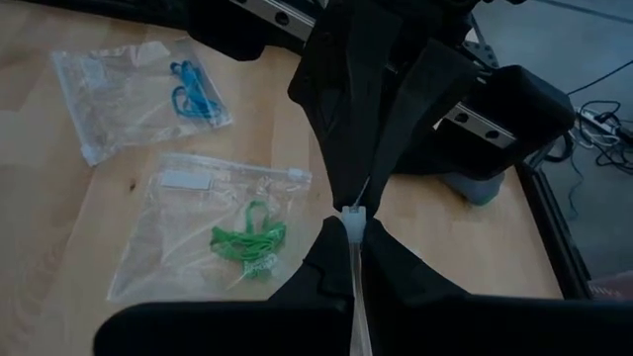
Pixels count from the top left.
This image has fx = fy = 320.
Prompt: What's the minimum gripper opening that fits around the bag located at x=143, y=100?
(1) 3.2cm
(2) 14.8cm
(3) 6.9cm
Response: (2)

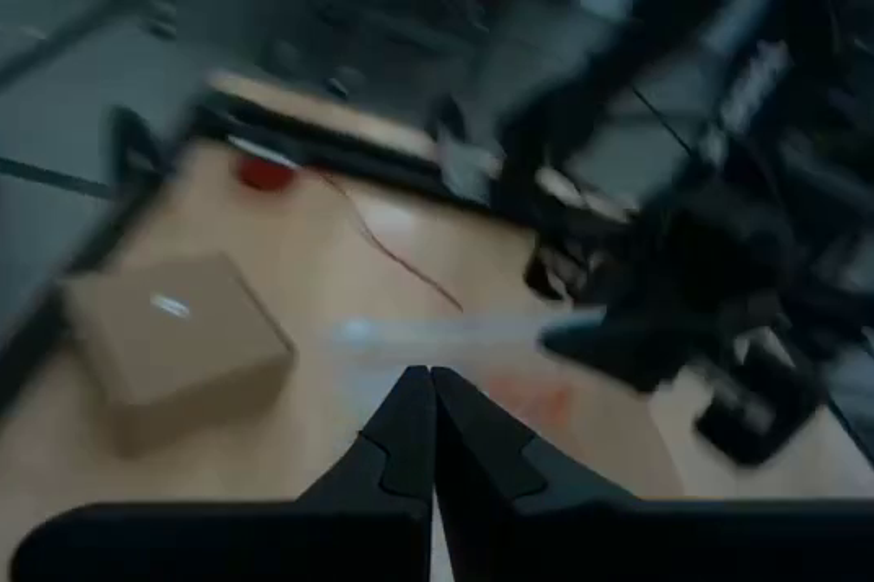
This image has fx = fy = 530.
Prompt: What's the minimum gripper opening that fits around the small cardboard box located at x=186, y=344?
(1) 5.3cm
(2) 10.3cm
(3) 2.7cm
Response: (2)

